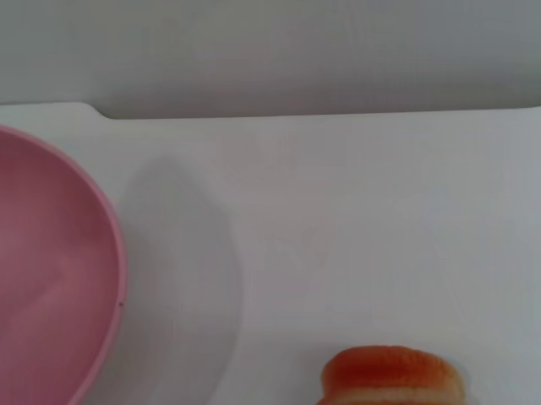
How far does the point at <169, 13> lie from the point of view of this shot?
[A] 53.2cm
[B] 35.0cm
B
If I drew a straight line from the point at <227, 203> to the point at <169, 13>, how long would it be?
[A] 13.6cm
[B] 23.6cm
A
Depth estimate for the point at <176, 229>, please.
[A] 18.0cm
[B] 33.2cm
B
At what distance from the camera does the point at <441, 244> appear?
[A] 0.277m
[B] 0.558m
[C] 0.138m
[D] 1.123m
A
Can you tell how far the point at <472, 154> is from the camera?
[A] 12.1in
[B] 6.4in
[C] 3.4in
A
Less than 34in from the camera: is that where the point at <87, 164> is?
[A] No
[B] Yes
B
